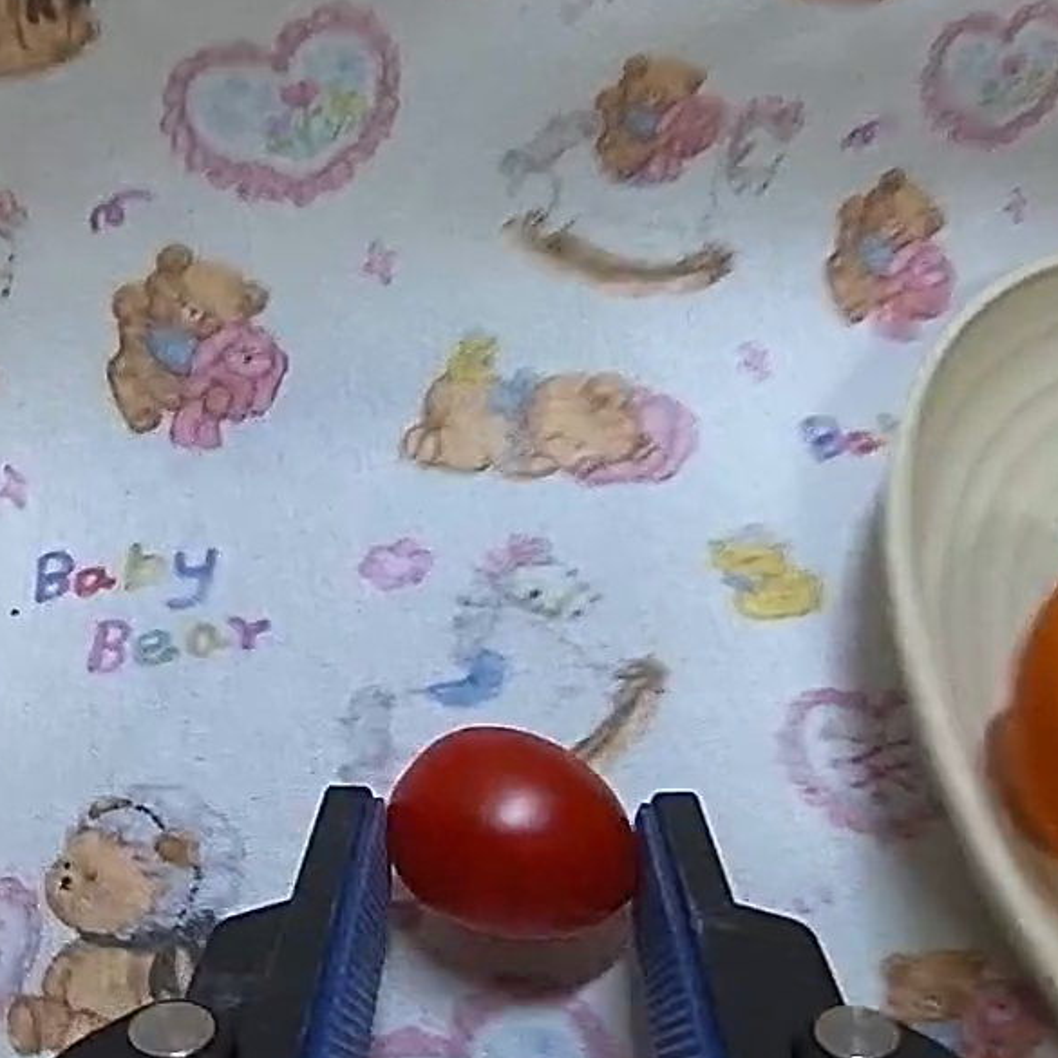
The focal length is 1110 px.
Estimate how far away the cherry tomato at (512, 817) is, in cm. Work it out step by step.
Real span ≈ 2.4 cm
Edges: (512, 729), (512, 939)
Span in the image = 939 - 729 = 210 px
Distance from the camera = focal length * real span / span in the image = 1110 * 2.4 / 210 = 12.7 cm
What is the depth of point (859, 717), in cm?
15.4
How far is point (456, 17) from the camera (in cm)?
15.4
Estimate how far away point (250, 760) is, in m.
0.148
